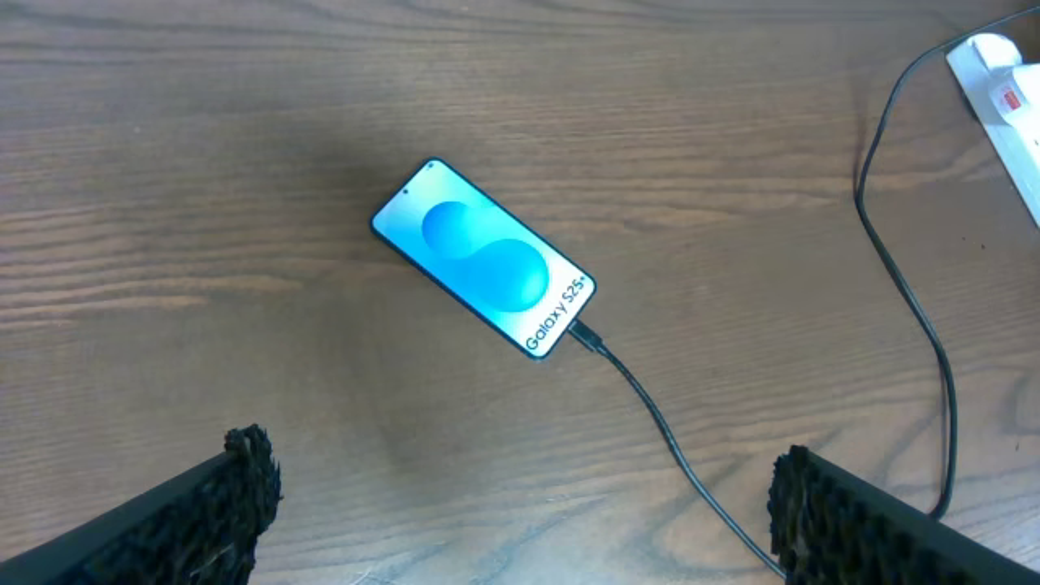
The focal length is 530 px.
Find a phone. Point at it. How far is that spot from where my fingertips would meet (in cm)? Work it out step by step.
Where the fingertips would meet: at (519, 479), depth ≈ 9.5 cm
Phone: at (493, 262), depth ≈ 37.6 cm
Ahead = object depth - fingertip depth = 37.6 - 9.5 = 28.1 cm
Right of the fingertips ≈ -2.1 cm
Down from the fingertips ≈ -5.5 cm
Straight-line distance = sqrt(ahead^2 + right^2 + down^2) = sqrt(28.1^2 + (-2.1)^2 + (-5.5)^2) = 28.7 cm
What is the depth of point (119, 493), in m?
0.30
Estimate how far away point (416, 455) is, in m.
0.34
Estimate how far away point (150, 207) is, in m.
0.35
